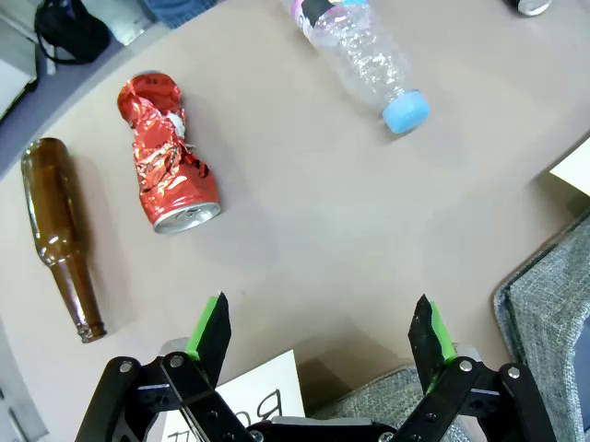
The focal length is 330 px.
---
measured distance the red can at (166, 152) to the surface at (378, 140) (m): 0.156
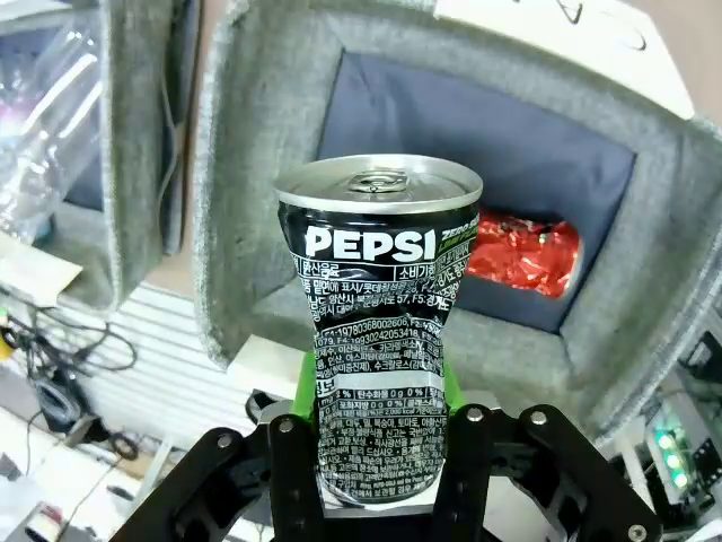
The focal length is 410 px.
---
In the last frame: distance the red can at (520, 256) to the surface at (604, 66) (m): 0.129
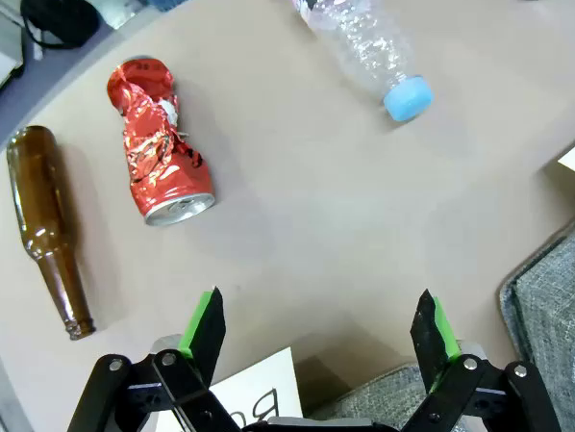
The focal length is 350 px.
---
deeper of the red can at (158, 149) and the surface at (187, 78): surface at (187, 78)
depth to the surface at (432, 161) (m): 0.233
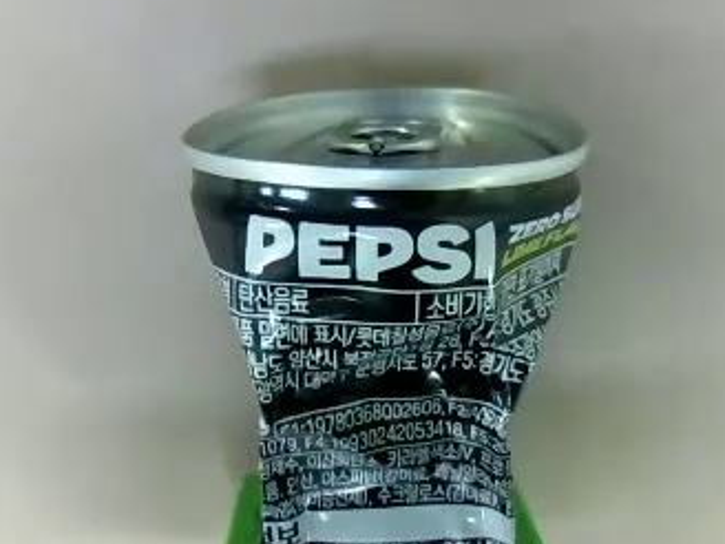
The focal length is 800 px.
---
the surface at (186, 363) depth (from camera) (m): 0.150
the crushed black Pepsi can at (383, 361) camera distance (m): 0.110
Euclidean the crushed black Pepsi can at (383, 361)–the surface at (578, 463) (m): 0.069
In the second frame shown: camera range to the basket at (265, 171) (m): 0.249
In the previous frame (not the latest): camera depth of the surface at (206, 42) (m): 0.275
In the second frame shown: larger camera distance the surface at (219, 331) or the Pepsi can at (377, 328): surface at (219, 331)
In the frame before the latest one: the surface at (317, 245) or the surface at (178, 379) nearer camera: surface at (178, 379)
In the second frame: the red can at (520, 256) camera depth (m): 0.239
